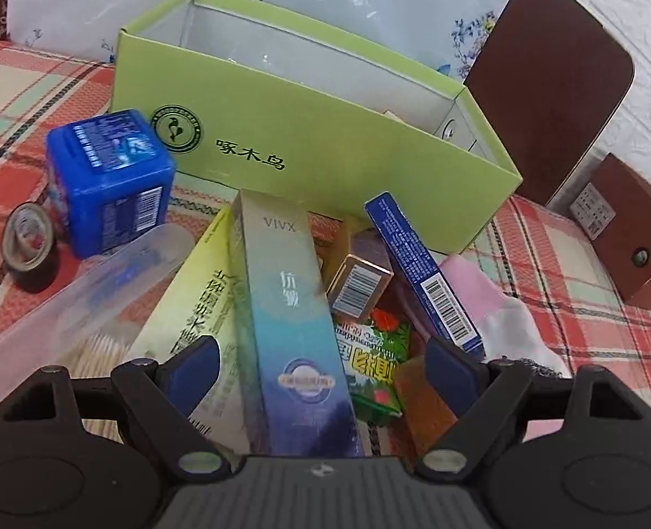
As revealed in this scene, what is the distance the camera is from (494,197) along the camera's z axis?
0.893 feet

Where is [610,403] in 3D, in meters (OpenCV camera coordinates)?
(0.064, 0.032, 0.074)

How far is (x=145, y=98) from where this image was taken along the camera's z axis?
0.712 feet

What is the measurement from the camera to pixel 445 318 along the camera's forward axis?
0.195 meters

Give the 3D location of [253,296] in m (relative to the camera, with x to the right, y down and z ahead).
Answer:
(-0.030, 0.013, 0.169)

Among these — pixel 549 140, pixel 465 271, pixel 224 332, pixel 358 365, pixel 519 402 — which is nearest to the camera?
pixel 519 402

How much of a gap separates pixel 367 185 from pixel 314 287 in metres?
0.106

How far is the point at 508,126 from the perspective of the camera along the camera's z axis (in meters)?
0.417

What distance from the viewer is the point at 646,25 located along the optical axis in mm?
329

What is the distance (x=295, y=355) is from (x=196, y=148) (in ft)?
0.507

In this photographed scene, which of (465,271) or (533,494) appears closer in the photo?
(533,494)

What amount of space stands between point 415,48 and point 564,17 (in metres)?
0.174

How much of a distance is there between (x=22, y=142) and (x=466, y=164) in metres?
0.300

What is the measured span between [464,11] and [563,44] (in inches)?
4.95

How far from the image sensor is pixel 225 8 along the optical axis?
1.009 feet

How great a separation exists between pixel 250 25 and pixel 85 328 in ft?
0.951

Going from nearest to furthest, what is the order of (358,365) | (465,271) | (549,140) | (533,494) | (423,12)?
(533,494) < (358,365) < (465,271) < (423,12) < (549,140)

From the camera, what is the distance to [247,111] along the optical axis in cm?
22.7

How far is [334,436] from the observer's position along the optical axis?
146mm

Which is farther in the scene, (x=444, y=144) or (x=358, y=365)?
(x=444, y=144)

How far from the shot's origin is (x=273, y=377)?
0.150 meters

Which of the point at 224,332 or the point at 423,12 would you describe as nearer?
the point at 224,332

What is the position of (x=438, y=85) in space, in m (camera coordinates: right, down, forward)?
(0.110, -0.172, 0.363)
